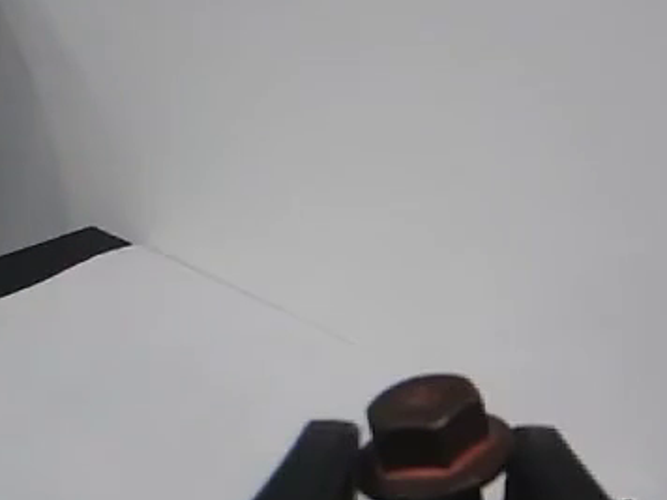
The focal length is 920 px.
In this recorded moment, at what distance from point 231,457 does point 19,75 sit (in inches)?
16.89

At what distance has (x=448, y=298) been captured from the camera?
69.7cm

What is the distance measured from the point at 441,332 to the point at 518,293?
0.243 feet

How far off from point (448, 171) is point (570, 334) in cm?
14.7

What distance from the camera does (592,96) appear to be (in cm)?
59.5

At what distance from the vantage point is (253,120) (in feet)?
2.419

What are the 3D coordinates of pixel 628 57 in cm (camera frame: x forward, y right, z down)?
(57.5, 18.7, -12.3)

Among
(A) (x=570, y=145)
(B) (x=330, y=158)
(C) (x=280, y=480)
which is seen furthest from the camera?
(B) (x=330, y=158)

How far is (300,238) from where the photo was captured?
0.749 meters

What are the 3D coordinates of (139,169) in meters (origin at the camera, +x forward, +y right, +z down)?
(0.809, -0.164, -0.069)

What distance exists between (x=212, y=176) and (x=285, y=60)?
0.411ft

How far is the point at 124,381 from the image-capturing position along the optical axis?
639 millimetres

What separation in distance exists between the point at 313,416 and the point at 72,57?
0.379 meters

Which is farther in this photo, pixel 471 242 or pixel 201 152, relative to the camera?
pixel 201 152

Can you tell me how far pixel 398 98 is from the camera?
26.32 inches

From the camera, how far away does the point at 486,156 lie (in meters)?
0.648

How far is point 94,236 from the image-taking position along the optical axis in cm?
83.0

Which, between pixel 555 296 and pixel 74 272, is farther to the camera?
pixel 74 272

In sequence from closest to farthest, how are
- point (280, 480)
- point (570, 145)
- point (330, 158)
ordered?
point (280, 480), point (570, 145), point (330, 158)

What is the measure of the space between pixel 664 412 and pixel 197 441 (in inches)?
12.65

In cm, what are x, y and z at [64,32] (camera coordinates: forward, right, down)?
(79.9, -22.2, -18.1)

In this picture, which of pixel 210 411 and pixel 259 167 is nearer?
pixel 210 411

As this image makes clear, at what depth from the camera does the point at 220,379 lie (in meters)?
0.665
